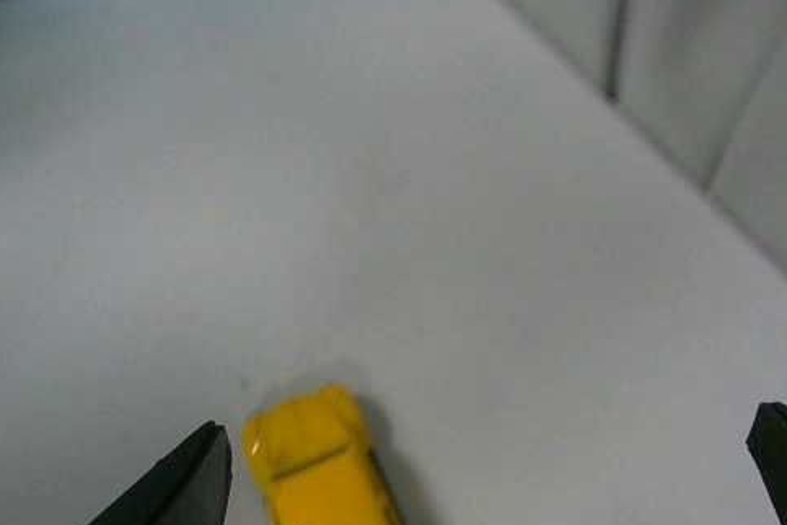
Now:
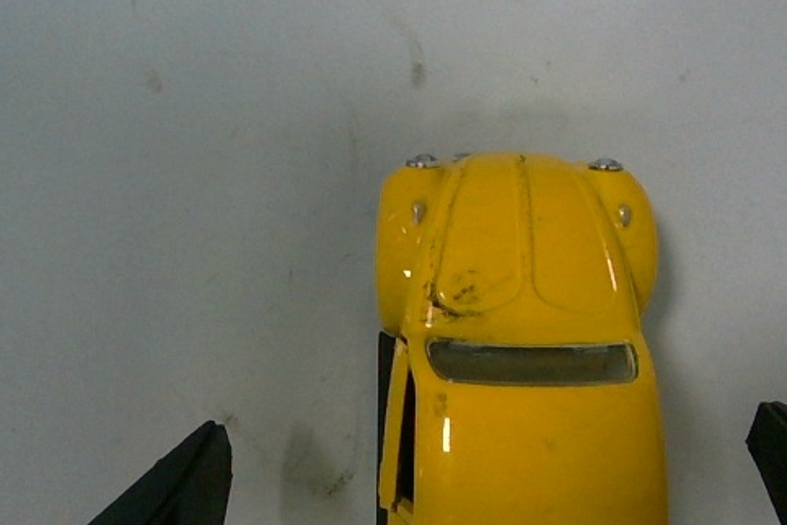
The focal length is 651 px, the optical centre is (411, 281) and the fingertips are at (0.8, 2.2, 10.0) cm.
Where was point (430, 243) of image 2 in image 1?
[263, 441]
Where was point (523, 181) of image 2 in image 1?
[293, 406]
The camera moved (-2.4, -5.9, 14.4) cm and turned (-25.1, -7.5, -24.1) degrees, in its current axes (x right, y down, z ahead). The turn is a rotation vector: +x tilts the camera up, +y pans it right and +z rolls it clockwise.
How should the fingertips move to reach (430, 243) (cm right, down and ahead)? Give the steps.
In image 1: (263, 441)
Lens distortion: small
Corrected for the turn = (263, 441) rotated by (25.1, 7.5, 24.1) degrees = (357, 103)
Disparity in y = 103 - 243 = -140 px
Pixels from centre = 103 - 281 = -178 px
Depth = (focal length * move down - pixels from centre * move ahead) / disparity = (651 * (-5.9) - (-178) * 14.4) / (-140) = (-3840.9 - (-2563.2)) / (-140) = -1277.7 / (-140) = 9.1 cm
Right of the camera = (x - centre x) * depth / focal length = (430 - 411) * 9.1 / 651 = 0.3 cm
Down from the camera = (y - centre y) * depth / focal length = (243 - 281) * 9.1 / 651 = -0.5 cm
Offset = (right, down, depth) - fingertips = (0.3, -0.5, 9.1) - (0.8, 2.2, 10.0) = (-0.5, -2.7, -0.9) cm
Between the fingers? no
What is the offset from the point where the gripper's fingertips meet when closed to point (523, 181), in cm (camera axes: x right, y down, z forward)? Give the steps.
In image 1: (293, 406)
Lens distortion: small
Corrected for the turn = (293, 406) rotated by (25.1, 7.5, 24.1) degrees = (396, 82)
Disparity in x = 396 - 523 = -127 px
Pixels from centre = 396 - 411 = -15 px
Depth = (focal length * move right - pixels from centre * move ahead) / disparity = (651 * (-2.4) - (-15) * 14.4) / (-127) = (-1562.4 - (-216)) / (-127) = -1346.4 / (-127) = 10.6 cm
Right of the camera = (x - centre x) * depth / focal length = (523 - 411) * 10.6 / 651 = 1.8 cm
Down from the camera = (y - centre y) * depth / focal length = (181 - 281) * 10.6 / 651 = -1.6 cm
Offset = (right, down, depth) - fingertips = (1.8, -1.6, 10.6) - (0.8, 2.2, 10.0) = (1.0, -3.8, 0.6) cm
Between the fingers? no
